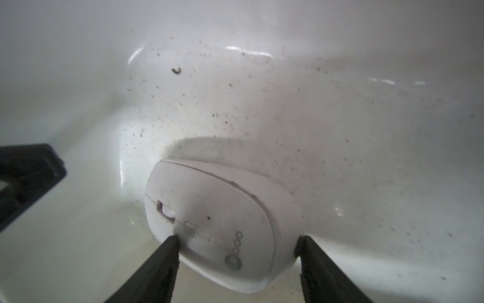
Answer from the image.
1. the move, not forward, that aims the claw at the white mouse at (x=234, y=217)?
0.3 cm to the left / 2.3 cm up
